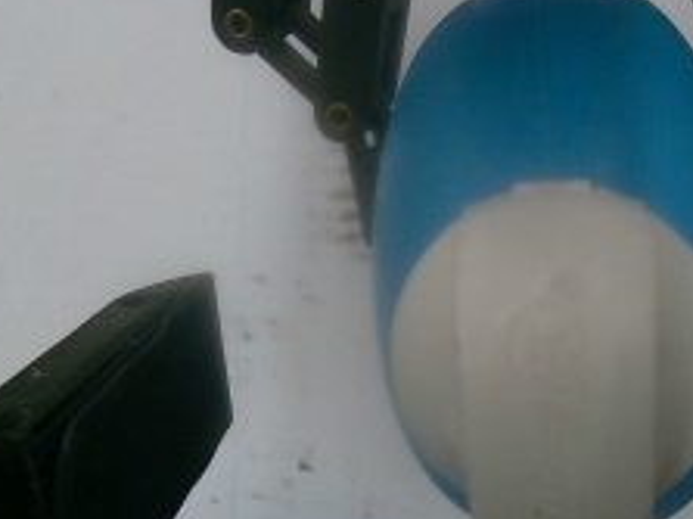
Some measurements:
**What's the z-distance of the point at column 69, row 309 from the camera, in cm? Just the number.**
41.0

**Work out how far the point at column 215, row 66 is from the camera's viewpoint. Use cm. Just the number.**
37.8

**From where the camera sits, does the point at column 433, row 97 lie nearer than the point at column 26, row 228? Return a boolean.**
True

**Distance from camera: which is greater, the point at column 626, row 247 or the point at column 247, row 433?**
point at column 247, row 433

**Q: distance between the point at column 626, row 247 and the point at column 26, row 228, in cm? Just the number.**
41.4

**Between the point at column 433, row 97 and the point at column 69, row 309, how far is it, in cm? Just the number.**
36.6

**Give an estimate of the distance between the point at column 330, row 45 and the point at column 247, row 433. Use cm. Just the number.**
29.4

